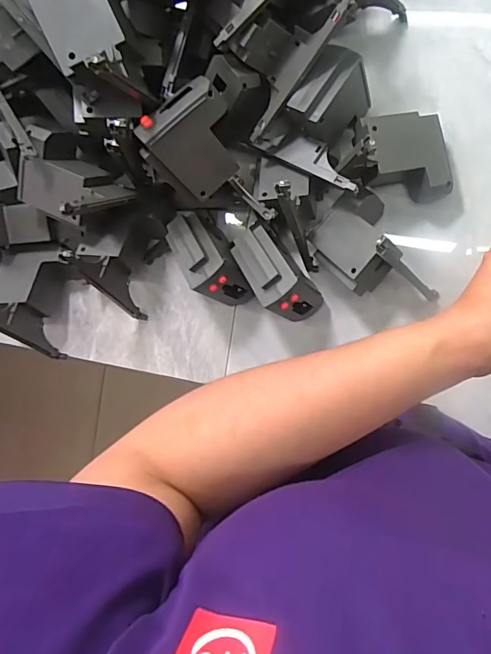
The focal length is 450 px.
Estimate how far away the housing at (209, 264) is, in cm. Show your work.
Opposite edges: (179, 212), (232, 305)
Actual span: about 10.6 cm
Span in pixels = sqrt((232 - 179)^2 + (305 - 212)^2) = 107 px
Depth = focal length * actual span / span in pixels = 450 * 10.6 / 107 = 44.6 cm
